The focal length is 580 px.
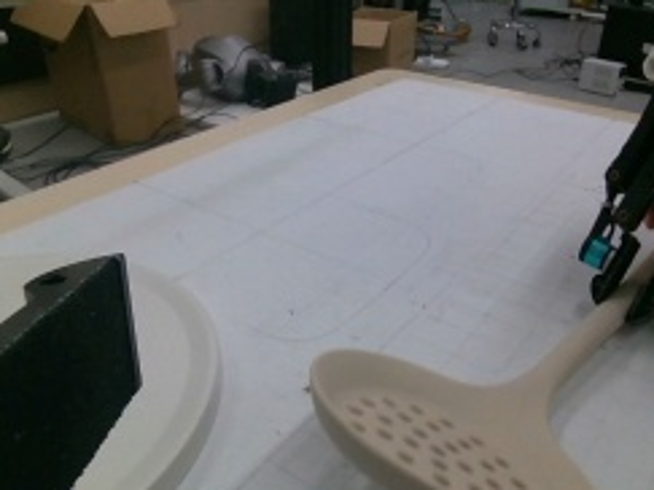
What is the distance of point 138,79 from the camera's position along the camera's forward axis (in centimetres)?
226.9

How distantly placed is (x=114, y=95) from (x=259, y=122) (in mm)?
1829

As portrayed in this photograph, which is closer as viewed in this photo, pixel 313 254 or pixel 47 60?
pixel 313 254

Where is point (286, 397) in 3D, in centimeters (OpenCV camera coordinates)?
(-1.7, 6.6, 25.3)

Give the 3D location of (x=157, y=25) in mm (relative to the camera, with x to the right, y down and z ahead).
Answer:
(-617, -803, 2157)

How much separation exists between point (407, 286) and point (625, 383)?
121 millimetres

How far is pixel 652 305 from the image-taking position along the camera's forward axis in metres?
0.30

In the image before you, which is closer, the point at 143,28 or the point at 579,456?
the point at 579,456

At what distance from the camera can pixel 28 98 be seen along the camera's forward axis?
2540 millimetres

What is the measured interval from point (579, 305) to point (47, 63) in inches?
102.03

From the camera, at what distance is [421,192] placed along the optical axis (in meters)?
0.44

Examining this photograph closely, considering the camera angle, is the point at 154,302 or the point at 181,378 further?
the point at 154,302

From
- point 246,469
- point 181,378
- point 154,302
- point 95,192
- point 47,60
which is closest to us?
point 246,469

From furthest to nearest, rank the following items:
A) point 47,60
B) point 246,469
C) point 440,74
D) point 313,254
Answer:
1. point 440,74
2. point 47,60
3. point 313,254
4. point 246,469

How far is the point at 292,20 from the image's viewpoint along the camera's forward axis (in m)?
3.01

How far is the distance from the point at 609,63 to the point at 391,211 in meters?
3.15

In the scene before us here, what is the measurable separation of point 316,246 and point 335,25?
1268 mm

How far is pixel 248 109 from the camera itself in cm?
259.8

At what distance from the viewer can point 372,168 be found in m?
0.48

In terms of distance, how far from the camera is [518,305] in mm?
312

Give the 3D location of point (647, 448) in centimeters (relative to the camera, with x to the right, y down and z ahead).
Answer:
(12.9, 8.2, 22.7)

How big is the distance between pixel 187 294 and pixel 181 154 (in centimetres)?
23.6

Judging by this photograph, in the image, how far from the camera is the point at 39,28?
209.0 cm
